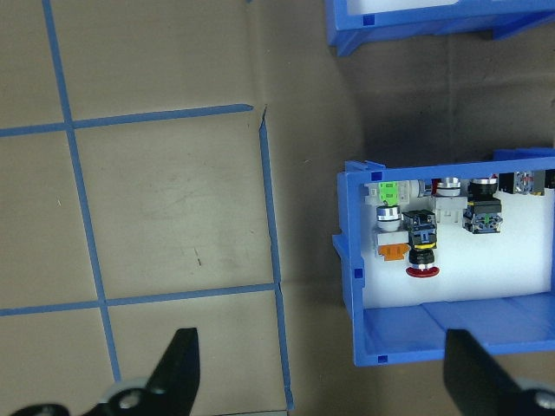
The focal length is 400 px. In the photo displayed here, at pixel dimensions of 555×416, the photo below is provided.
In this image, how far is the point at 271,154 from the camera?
51.0 cm

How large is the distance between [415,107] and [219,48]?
0.826 feet

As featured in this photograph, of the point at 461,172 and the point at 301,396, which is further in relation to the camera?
the point at 301,396

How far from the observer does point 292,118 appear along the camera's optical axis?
0.502m

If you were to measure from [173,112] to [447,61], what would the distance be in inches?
13.56

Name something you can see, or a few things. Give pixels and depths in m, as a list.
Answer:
- box (357, 287): 0.401 m

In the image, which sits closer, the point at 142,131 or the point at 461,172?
the point at 461,172

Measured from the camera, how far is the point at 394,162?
51.3 centimetres

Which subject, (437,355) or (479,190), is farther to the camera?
(479,190)

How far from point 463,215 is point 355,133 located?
0.166 m

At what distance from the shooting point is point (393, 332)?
0.458m

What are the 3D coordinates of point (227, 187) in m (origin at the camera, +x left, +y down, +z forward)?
(0.069, -0.027, 0.518)

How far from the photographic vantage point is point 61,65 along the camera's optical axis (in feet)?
1.602

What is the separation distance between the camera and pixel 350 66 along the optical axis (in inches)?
19.35

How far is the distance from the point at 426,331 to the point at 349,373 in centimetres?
16.2

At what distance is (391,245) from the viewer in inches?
18.62

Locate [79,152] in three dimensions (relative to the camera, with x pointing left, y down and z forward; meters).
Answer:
(0.256, -0.070, 0.508)

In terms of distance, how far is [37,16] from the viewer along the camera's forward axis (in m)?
0.478
